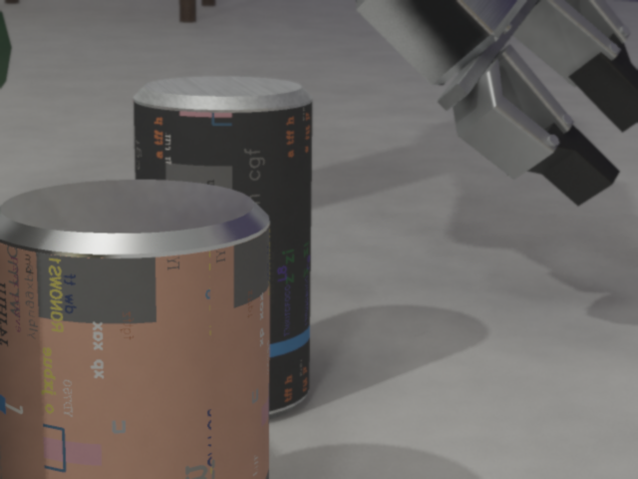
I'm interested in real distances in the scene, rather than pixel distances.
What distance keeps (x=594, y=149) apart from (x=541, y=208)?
32.6cm

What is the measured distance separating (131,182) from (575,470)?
0.618ft

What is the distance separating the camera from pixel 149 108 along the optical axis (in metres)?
0.475

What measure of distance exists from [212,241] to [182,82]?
0.188 metres

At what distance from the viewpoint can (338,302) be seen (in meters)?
0.652

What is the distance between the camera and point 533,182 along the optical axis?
3.111 ft

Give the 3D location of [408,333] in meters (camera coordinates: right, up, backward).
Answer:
(0.040, -0.043, -0.606)

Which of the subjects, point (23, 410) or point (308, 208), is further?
point (308, 208)

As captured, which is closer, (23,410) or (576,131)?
(23,410)

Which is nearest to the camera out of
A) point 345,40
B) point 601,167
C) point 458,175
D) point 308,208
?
point 308,208

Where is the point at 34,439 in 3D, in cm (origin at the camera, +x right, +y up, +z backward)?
(-7.1, -5.0, -33.6)

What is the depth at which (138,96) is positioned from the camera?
48.6cm

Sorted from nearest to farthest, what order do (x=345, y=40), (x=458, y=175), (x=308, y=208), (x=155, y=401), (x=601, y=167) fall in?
(x=155, y=401), (x=308, y=208), (x=601, y=167), (x=458, y=175), (x=345, y=40)

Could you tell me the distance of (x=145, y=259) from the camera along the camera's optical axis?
319mm

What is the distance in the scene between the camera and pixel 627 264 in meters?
0.729

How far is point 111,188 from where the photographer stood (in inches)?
14.66

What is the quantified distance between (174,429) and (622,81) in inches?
12.38

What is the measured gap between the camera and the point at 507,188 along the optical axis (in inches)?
36.48

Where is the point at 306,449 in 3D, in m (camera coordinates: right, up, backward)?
(-0.004, -0.074, -0.475)

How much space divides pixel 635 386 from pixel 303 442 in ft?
0.483

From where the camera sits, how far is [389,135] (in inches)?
44.76

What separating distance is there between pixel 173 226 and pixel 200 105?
143 mm

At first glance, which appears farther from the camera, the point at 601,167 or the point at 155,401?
the point at 601,167
